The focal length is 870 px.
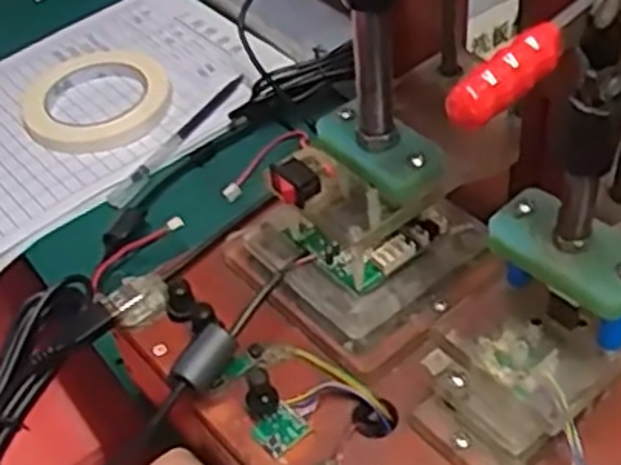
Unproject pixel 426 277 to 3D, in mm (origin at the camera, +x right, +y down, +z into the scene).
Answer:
(55, 22, 416)

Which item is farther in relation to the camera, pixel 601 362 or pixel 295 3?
pixel 295 3

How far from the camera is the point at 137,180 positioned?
0.608m

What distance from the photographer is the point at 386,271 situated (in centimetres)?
41.1

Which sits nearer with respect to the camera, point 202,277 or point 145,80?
point 202,277

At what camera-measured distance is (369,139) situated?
1.285 feet

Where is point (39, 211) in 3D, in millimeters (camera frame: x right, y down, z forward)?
(-184, -14, 594)

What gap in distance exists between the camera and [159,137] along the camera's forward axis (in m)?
0.631

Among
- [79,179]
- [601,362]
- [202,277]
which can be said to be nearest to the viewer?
[601,362]

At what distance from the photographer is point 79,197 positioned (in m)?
0.597

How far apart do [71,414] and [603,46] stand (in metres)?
0.540

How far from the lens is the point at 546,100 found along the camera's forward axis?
0.397 meters

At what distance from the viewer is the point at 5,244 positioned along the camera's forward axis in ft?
1.895

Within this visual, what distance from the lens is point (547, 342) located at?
1.154ft

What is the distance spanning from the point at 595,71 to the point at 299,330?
0.651ft

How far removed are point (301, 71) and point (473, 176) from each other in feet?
0.844

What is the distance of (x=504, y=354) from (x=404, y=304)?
64 millimetres

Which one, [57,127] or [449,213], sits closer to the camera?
[449,213]

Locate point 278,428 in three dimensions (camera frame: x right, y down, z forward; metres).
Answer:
(-0.014, 0.086, 0.381)

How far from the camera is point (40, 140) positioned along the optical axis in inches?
25.34

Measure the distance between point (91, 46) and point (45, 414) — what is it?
0.295 meters

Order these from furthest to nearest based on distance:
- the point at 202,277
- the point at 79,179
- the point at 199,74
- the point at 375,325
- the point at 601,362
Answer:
1. the point at 199,74
2. the point at 79,179
3. the point at 202,277
4. the point at 375,325
5. the point at 601,362

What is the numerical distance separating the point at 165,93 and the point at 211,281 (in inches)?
9.58
